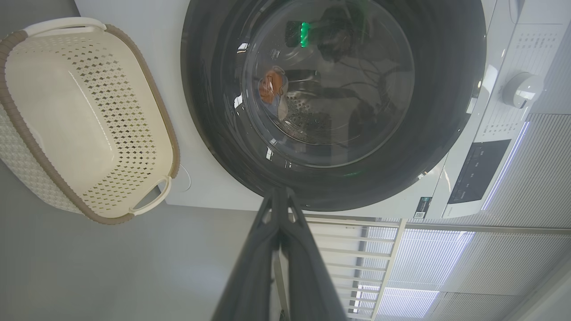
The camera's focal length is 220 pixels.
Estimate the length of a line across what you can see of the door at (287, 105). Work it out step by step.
True size ≈ 42.0 cm
Endpoints: (188, 105), (467, 105)
Size in the image = 467 - 188 = 279 px
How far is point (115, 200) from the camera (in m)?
0.375
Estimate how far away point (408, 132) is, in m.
0.354
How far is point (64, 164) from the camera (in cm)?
35.5
